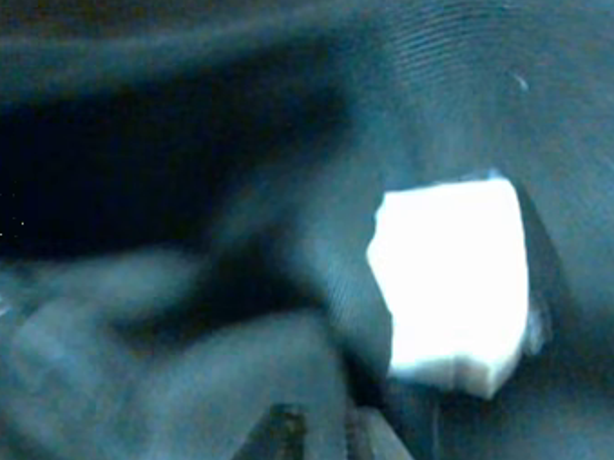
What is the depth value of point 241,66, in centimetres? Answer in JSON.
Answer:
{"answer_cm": 13.8}
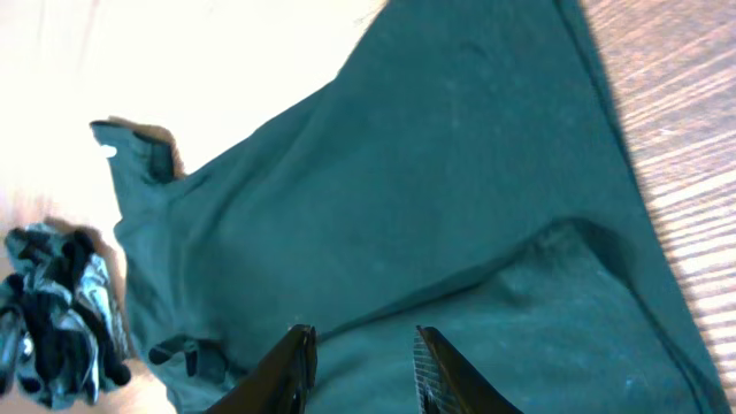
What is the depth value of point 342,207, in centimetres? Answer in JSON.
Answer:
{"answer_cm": 27.8}
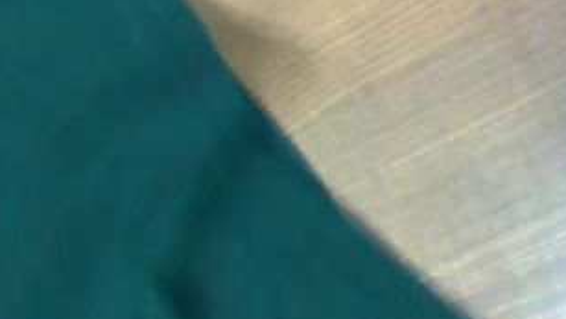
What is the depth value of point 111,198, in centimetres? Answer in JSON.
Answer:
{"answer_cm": 25.5}
